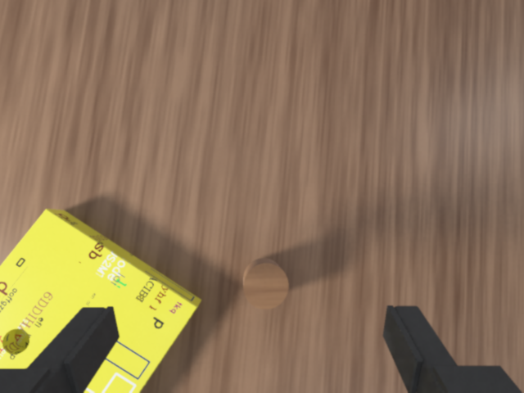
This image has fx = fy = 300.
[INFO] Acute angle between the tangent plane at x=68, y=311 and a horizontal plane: 0 degrees
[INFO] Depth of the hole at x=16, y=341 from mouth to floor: 0.9 cm
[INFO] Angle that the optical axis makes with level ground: 84 degrees
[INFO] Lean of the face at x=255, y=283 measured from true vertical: 90 degrees
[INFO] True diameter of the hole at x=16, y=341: 1.3 cm
